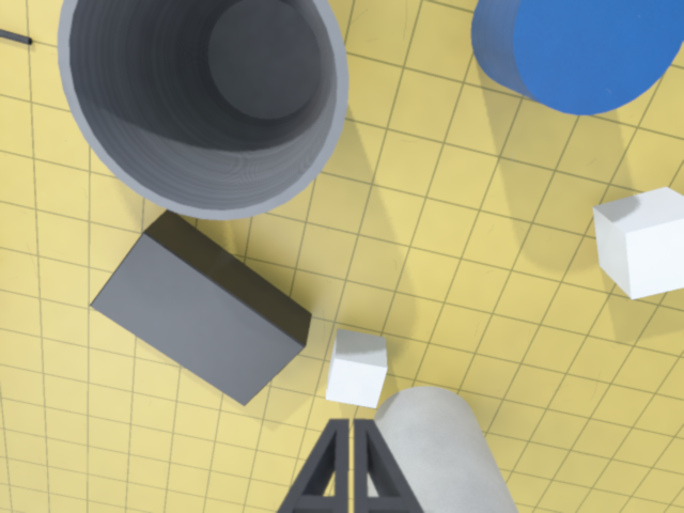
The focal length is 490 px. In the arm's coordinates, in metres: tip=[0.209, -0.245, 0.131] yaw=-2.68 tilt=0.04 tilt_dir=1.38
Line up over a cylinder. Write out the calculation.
Cylinder: pixel (577, 48)
Spot straight below the gripper: (359, 204)
Offset right in the picture ≈ 0.062 m
Offset up in the picture ≈ 0.070 m
Picture right, in the arm's axes = (cos(yaw), sin(yaw)) = (cos(-2.68), sin(-2.68)) = (-0.895, -0.445)
Picture up, in the arm's axes = (-sin(yaw), cos(yaw)) = (0.445, -0.895)
Move = offset right × picture right + offset up × picture up = 0.062 × (-0.895, -0.445) + 0.070 × (0.445, -0.895) = (-0.024, -0.090) m
New position = tip + move = (0.209, -0.245) + (-0.024, -0.090) = (0.185, -0.335) m
Length of the move = √((-0.024)² + (-0.090)²) = 0.093 m
Lined up to begin with (within 0.02 m)? 0.093 ≥ 0.02, so no
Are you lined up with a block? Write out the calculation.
Block: pixel (357, 368)
Spot straight below the gripper: (359, 204)
Offset right in the picture ≈ 0.001 m
Offset up in the picture ≈ -0.075 m
Picture right, in the arm's axes = (cos(yaw), sin(yaw)) = (cos(-2.68), sin(-2.68)) = (-0.895, -0.445)
Picture up, in the arm's axes = (-sin(yaw), cos(yaw)) = (0.445, -0.895)
Move = offset right × picture right + offset up × picture up = 0.001 × (-0.895, -0.445) + (-0.075) × (0.445, -0.895) = (-0.034, 0.067) m
New position = tip + move = (0.209, -0.245) + (-0.034, 0.067) = (0.175, -0.178) m
Length of the move = √((-0.034)² + 0.067²) = 0.075 m
Lined up (within 0.02 m)? 0.075 ≥ 0.02, so no
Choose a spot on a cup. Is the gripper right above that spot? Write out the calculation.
Cup: pixel (206, 97)
Spot straight below the gripper: (359, 204)
Offset right in the picture ≈ -0.061 m
Offset up in the picture ≈ 0.050 m
Picture right, in the arm's axes = (cos(yaw), sin(yaw)) = (cos(-2.68), sin(-2.68)) = (-0.895, -0.445)
Picture up, in the arm's axes = (-sin(yaw), cos(yaw)) = (0.445, -0.895)
Move = offset right × picture right + offset up × picture up = -0.061 × (-0.895, -0.445) + 0.050 × (0.445, -0.895) = (0.077, -0.018) m
New position = tip + move = (0.209, -0.245) + (0.077, -0.018) = (0.286, -0.263) m
Length of the move = √(0.077² + (-0.018)²) = 0.079 m
Lined up (within 0.02 m)? 0.079 ≥ 0.02, so no
